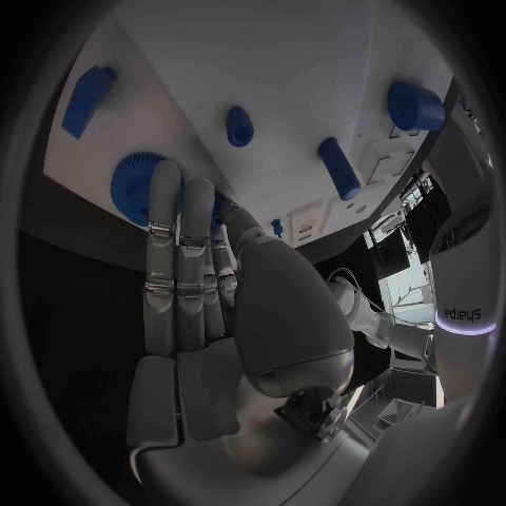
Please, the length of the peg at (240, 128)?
1.8 cm
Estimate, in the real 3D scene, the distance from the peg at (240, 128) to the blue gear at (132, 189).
8.0 cm
